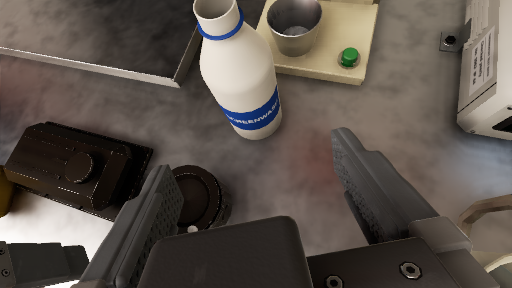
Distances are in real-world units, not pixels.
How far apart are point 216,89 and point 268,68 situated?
0.052m

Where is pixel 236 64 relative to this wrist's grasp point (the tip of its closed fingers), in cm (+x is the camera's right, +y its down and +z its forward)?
(-1.5, -8.1, 6.5)

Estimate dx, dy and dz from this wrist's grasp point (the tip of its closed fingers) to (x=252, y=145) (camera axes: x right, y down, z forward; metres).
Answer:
(-0.003, -0.011, 0.206)

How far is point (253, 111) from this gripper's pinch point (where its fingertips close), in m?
0.133

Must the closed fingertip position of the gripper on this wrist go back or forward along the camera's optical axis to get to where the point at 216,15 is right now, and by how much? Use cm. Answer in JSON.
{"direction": "forward", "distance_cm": 6.3}

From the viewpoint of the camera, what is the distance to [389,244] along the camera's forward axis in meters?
0.068

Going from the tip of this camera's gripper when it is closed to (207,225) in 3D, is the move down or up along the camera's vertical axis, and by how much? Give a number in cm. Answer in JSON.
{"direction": "down", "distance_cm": 7.4}

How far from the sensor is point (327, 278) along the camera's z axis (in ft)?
0.207

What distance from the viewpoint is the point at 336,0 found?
0.394 meters

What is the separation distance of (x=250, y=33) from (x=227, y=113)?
3.96 inches

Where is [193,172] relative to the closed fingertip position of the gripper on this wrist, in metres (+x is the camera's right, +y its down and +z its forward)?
(-0.070, 0.019, 0.144)

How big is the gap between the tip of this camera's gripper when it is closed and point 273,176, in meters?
0.190

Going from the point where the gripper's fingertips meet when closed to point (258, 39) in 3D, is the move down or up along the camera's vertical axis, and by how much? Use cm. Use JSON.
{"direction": "up", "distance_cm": 10.6}

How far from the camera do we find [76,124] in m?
0.426

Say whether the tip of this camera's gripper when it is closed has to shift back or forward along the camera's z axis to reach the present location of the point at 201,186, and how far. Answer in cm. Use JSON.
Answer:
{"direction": "forward", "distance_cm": 14.3}

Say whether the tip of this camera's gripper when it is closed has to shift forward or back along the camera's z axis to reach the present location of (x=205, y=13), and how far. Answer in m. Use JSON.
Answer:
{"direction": "forward", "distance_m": 0.054}

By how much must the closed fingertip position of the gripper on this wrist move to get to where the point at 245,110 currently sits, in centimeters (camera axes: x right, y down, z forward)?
(-0.9, -4.9, 11.9)

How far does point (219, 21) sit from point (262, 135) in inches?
7.11

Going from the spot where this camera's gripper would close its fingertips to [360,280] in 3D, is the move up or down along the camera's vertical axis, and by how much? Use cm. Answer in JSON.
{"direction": "down", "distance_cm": 1.8}

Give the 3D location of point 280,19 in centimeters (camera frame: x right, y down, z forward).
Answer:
(3.5, -17.8, 37.5)
